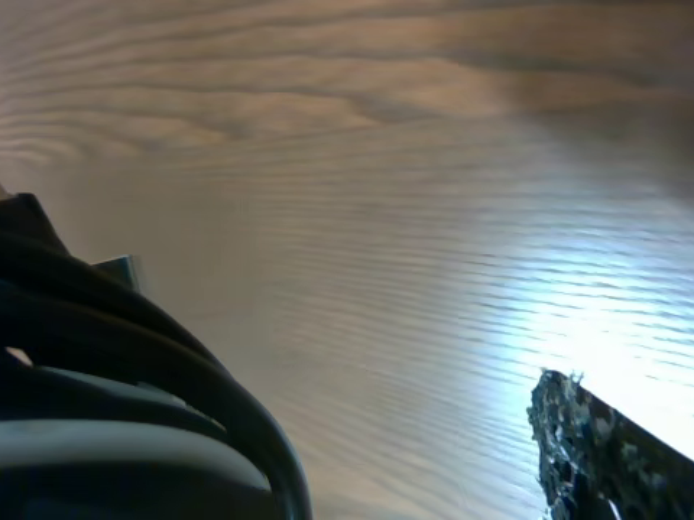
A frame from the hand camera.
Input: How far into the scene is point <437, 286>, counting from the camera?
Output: Roughly 180 millimetres.
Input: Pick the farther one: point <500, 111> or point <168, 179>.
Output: Point <168, 179>.
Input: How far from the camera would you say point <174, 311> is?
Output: Roughly 315 millimetres.
